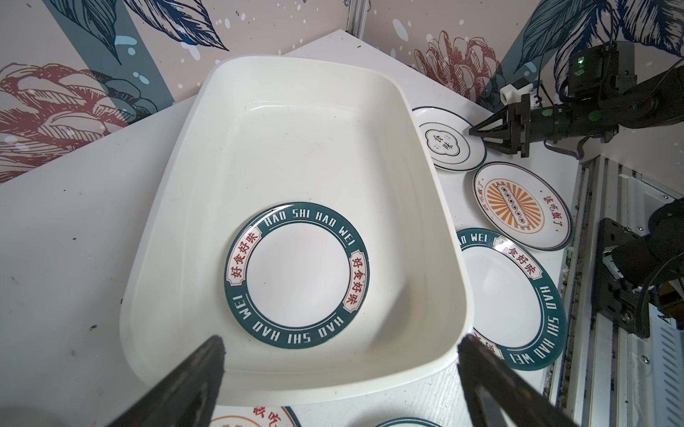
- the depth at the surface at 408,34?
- 674 millimeters
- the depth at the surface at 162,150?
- 396 millimeters
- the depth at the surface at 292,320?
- 280 millimeters
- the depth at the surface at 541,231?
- 419 millimeters
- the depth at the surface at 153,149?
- 393 millimeters
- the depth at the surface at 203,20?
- 436 millimeters
